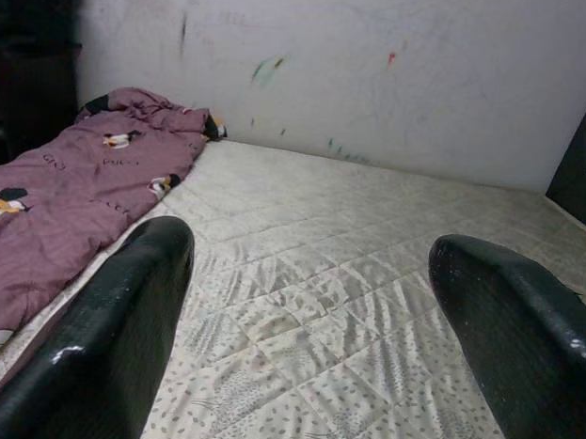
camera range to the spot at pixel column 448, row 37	124.8 cm
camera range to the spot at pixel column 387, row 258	86.6 cm
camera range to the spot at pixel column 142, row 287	6.8 cm
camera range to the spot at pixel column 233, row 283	70.3 cm
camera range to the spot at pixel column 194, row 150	120.2 cm
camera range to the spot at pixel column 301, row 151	145.6 cm
